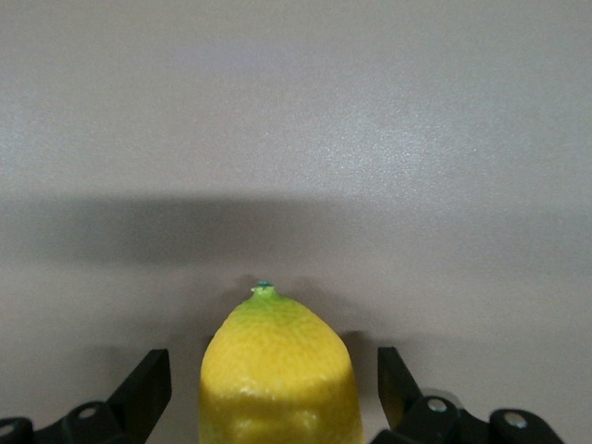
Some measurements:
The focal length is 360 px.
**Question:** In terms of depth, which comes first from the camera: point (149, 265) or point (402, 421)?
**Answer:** Point (402, 421)

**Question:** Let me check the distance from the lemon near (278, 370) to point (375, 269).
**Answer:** 2.6 in

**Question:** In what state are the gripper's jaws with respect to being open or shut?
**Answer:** Open

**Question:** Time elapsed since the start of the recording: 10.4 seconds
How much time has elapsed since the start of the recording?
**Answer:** The time elapsed since the start of the recording is 10.4 seconds.

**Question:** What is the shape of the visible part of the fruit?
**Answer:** It is rounded and tapers to a narrow tip at the top.

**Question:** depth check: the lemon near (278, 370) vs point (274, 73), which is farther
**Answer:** Point (274, 73)

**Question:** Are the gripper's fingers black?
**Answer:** Yes, the gripper's fingers are black.

